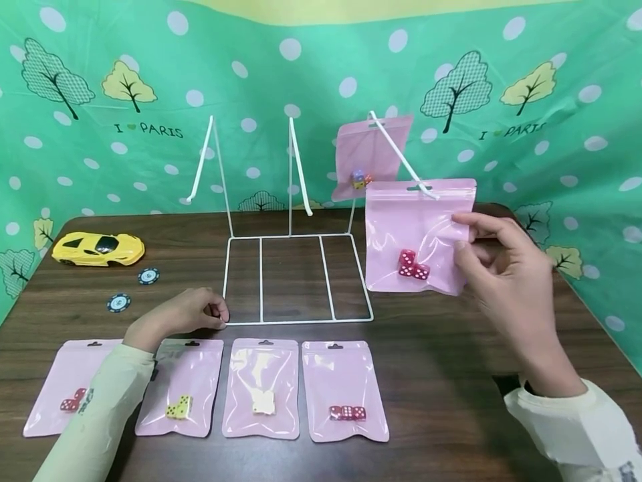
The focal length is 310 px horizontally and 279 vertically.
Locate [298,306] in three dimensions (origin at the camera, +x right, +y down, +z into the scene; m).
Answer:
(-0.040, 0.126, 0.545)

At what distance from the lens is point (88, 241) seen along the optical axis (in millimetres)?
546

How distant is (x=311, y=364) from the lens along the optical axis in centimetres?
47.3

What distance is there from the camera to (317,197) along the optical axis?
677mm

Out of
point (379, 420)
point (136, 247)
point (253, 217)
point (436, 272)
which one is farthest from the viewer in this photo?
point (253, 217)

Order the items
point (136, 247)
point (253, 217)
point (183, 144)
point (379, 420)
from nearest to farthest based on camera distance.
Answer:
point (379, 420)
point (183, 144)
point (136, 247)
point (253, 217)

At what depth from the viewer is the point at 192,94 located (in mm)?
447

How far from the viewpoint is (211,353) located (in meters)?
0.468

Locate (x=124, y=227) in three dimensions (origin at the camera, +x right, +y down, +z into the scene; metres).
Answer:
(-0.434, -0.034, 0.633)

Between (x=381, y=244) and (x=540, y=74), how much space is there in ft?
1.284

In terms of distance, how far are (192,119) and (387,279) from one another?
0.401 meters

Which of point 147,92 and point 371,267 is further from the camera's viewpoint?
point 147,92

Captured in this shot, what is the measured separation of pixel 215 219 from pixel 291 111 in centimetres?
32.8

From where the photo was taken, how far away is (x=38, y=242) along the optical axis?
1.813 ft

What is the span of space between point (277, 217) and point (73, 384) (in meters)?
0.490

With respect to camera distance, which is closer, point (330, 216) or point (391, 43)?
point (391, 43)

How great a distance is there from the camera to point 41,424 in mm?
368

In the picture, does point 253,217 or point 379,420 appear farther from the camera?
point 253,217

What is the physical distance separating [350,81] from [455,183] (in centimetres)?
21.5

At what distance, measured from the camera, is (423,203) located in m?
0.357

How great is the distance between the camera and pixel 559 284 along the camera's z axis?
63.3cm

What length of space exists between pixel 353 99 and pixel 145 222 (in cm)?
51.7

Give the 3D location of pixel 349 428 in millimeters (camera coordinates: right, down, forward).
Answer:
(36, 270, 414)
